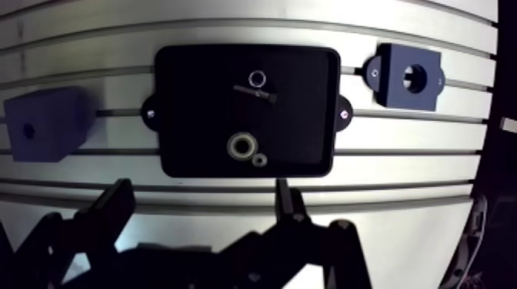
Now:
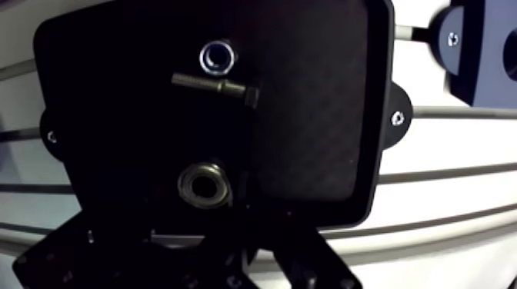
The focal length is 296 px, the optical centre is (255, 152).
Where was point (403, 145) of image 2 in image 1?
[350, 132]
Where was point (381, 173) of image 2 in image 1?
[336, 147]
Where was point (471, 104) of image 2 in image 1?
[386, 105]
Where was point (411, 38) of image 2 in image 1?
[353, 73]
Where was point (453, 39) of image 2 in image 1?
[375, 73]
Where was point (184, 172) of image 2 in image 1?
[231, 137]
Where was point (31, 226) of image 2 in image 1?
[102, 183]
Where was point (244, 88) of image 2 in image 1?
[268, 94]
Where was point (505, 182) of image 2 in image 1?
[427, 163]
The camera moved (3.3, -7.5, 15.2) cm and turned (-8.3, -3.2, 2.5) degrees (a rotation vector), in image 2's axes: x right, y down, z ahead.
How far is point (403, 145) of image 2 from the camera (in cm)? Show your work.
Match in image 1: (350, 132)
Lens distortion: too large to triangulate
Estimated depth: about 18.0 cm
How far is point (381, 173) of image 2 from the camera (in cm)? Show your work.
Match in image 1: (336, 147)
Lens distortion: too large to triangulate
Estimated depth: about 18.9 cm
